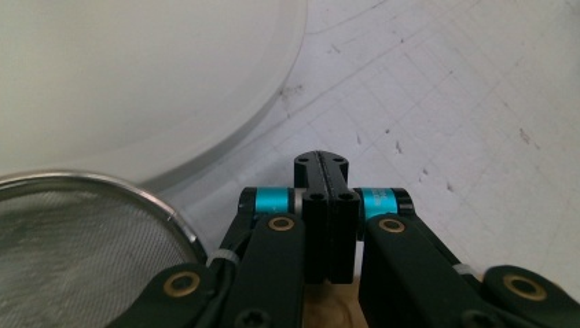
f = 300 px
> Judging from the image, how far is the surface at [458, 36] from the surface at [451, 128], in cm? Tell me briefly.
Close to 7.3 centimetres.
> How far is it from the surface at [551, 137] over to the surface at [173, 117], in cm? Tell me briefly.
Around 21.4 centimetres, point to point.
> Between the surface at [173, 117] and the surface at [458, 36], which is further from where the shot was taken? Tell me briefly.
The surface at [458, 36], I'd say.
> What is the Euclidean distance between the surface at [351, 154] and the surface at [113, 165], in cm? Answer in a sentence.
I get 8.7 centimetres.
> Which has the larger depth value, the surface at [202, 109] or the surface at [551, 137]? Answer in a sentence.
The surface at [551, 137] is the more distant one.
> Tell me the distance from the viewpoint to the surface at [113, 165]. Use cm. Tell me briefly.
8.6 centimetres or so.
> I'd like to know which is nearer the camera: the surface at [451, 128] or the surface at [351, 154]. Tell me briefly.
The surface at [351, 154], by the look of it.
